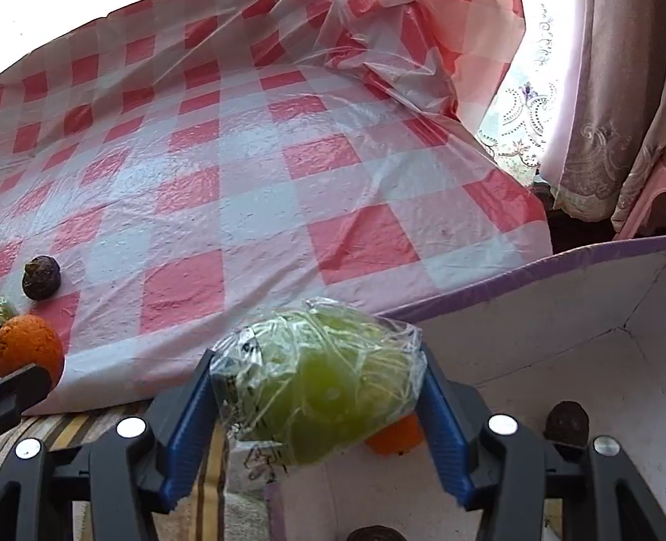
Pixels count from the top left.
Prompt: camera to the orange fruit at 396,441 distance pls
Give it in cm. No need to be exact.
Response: 22

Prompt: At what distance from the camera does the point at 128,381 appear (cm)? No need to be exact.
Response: 18

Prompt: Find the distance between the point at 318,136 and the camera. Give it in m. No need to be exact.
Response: 0.32

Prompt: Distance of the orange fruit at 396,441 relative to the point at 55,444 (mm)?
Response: 202

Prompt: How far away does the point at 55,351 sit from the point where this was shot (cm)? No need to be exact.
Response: 13

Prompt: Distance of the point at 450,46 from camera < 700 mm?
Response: Yes.

